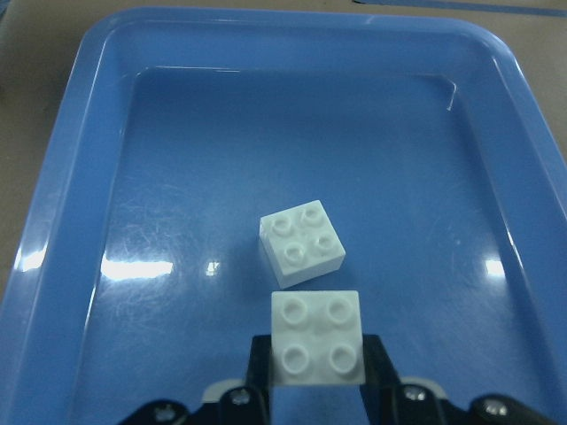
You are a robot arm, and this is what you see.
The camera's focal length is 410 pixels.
[request] Can I get the width of the block seen at column 304, row 248? Answer in a sentence.
[reply] The breadth of the block seen at column 304, row 248 is about 33mm.
[request] I'd like the distance from the camera to the block seen at column 304, row 248. Answer in a sentence.
[reply] From where the picture was taken, the block seen at column 304, row 248 is about 192mm away.
